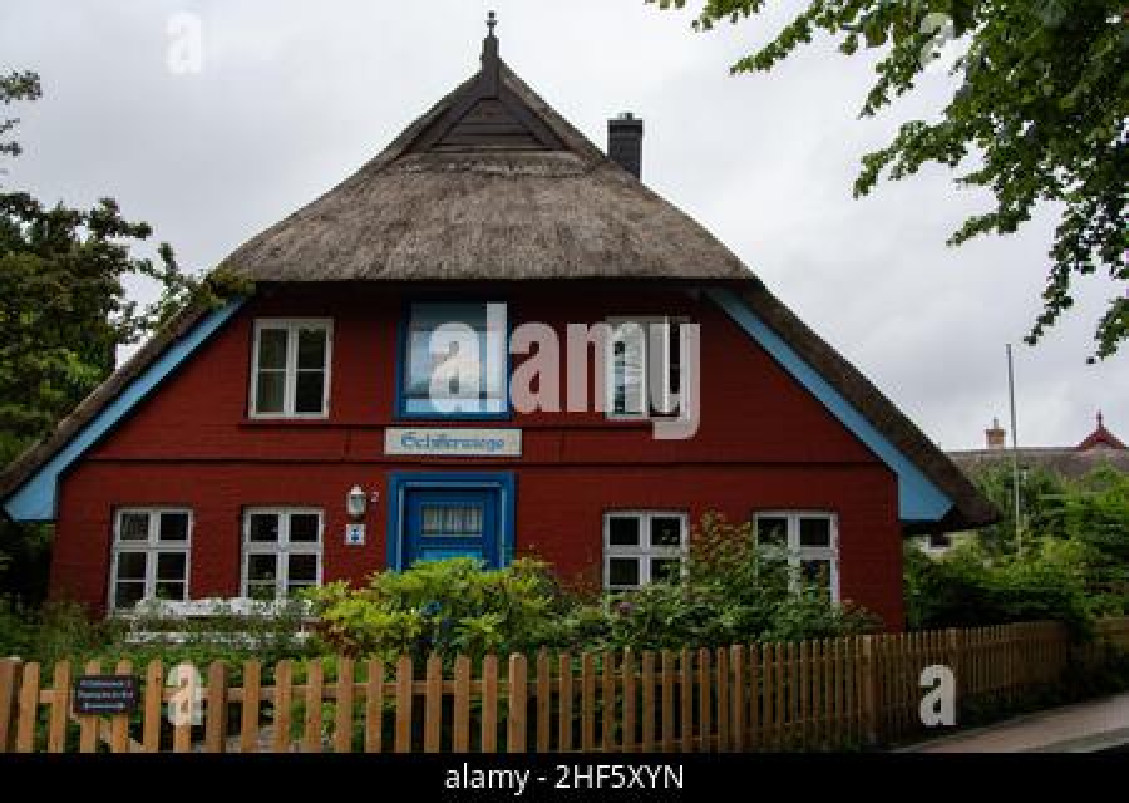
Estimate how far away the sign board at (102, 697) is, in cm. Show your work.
Opposite edges: (74, 693), (139, 695)
Real size ≈ 36.5 cm
Size in the image = √((139 - 74)² + (695 - 693)²) = 65 px
Focal length ≈ 1090 px
Depth = focal length · real size / size in the image = 1090 · 36.5 / 65 = 612.1 cm
